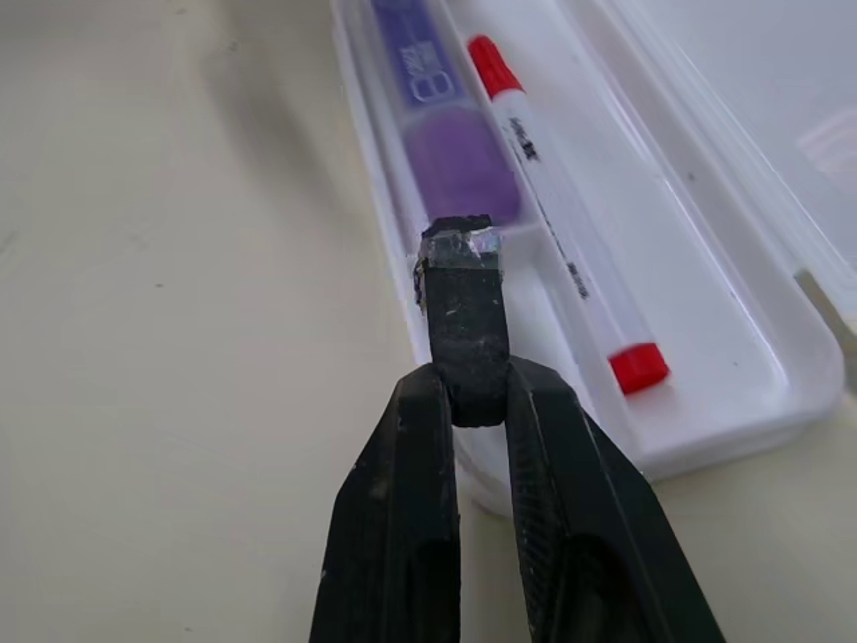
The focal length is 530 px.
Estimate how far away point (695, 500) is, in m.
0.12
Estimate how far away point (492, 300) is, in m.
0.10
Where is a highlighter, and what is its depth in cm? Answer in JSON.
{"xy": [455, 149], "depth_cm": 15.5}
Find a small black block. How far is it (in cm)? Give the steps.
Pixel: (469, 315)
Endpoints: (453, 217), (472, 427)
Span in the image = √((472 - 453)² + (427 - 217)²) = 211 px
Actual span ≈ 4.2 cm
Depth = focal length × actual span / span in the image = 530 × 4.2 / 211 = 10.5 cm
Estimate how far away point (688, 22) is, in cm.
16.4
